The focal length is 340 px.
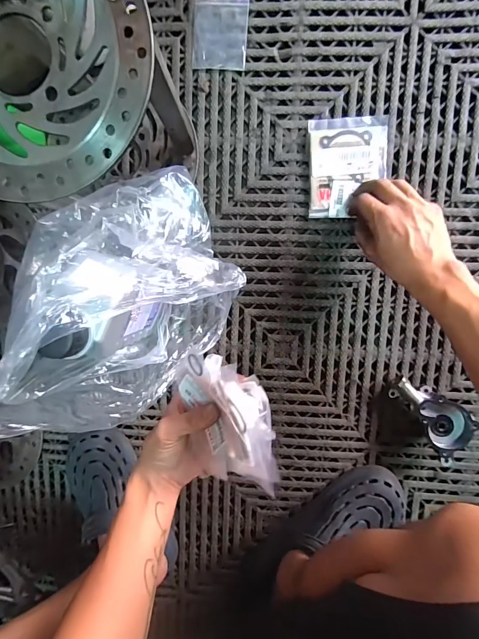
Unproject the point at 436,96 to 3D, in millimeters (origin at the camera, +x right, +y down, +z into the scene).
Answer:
(260, -293, 456)

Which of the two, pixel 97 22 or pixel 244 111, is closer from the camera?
pixel 97 22

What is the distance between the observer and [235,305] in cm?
50.2

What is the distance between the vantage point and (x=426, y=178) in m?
0.466

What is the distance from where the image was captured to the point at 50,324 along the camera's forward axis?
0.255m

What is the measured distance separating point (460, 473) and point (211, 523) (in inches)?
15.65

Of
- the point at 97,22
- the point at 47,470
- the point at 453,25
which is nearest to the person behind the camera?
the point at 97,22

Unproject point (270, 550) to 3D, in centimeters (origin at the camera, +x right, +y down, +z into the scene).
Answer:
(4.5, 33.9, 48.9)

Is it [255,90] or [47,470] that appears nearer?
[255,90]

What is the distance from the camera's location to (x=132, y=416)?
1.266 feet

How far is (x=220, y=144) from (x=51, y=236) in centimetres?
25.7

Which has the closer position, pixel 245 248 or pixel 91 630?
pixel 91 630

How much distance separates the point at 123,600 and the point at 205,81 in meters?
0.610

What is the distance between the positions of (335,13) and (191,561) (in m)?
0.842

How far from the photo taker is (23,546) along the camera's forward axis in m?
0.603

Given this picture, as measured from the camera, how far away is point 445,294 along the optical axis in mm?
357

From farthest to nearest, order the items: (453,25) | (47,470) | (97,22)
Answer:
(47,470)
(453,25)
(97,22)

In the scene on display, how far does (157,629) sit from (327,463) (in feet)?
1.373

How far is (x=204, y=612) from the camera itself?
0.567 m

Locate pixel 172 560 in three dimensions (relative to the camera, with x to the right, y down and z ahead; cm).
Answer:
(-11.3, 40.7, 56.1)

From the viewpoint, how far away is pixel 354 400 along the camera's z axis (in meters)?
0.509

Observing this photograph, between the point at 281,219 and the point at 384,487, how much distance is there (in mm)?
408

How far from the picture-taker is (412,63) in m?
0.452
